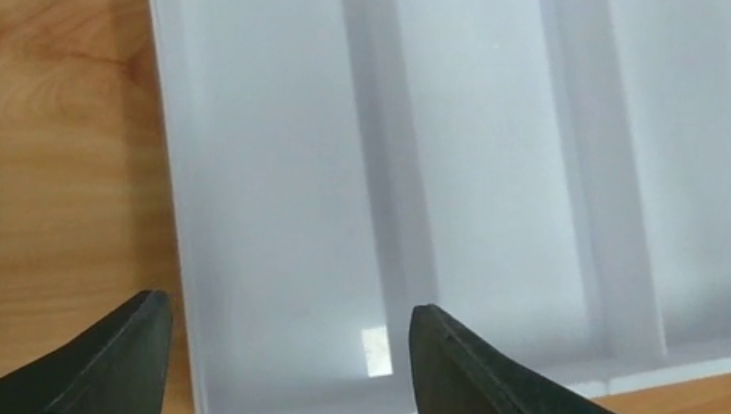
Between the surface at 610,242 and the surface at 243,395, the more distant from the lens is the surface at 610,242.
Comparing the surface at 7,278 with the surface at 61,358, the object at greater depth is the surface at 7,278.
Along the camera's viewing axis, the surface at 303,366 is 24.8 centimetres out.
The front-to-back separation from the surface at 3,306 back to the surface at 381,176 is 3.9 centimetres.
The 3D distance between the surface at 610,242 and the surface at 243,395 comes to 15.5 centimetres.
